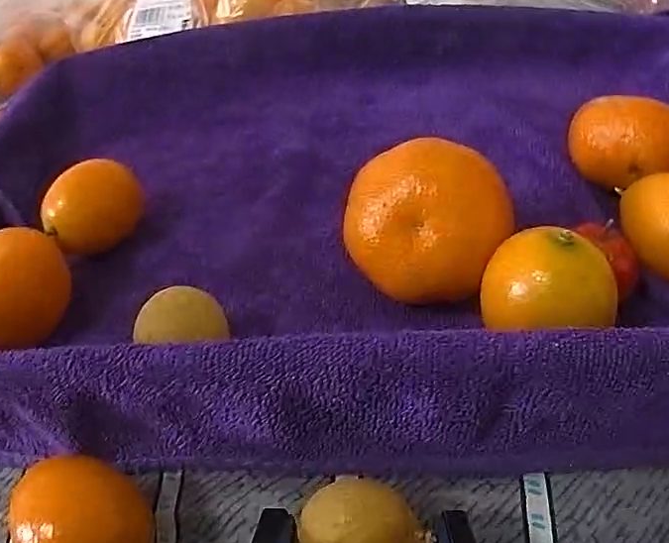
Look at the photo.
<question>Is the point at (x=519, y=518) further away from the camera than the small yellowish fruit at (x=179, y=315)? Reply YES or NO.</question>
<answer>NO</answer>
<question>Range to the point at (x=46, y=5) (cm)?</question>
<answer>39.2</answer>
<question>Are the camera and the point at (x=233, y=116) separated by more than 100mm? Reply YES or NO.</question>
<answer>YES</answer>
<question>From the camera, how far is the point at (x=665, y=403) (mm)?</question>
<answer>109</answer>
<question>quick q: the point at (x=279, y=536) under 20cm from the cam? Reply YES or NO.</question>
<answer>YES</answer>
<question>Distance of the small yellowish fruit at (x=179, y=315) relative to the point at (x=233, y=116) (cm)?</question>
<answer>14.1</answer>
